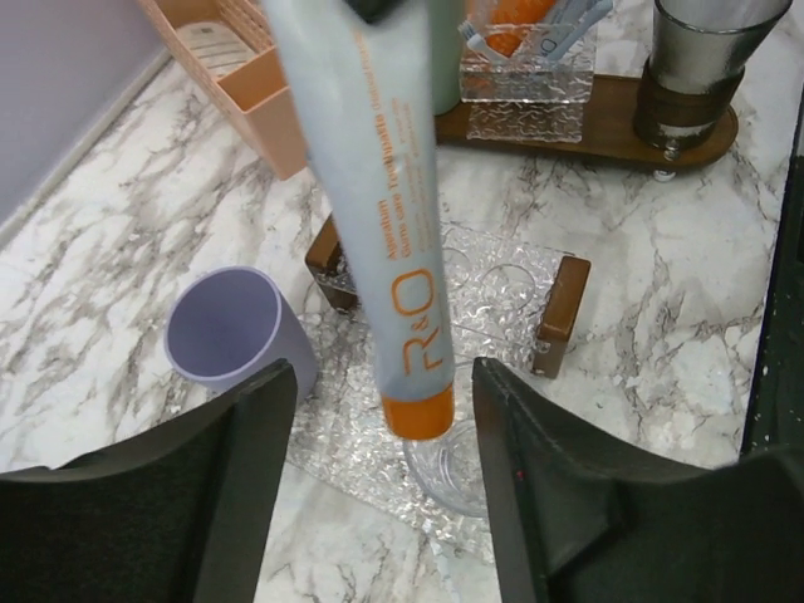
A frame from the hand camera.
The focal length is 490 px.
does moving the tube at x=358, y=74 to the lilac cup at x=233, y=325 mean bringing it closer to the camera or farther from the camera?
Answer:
farther
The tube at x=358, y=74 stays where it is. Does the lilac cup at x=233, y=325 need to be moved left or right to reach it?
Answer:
right
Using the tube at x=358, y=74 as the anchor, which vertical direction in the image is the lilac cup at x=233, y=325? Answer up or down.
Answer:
down
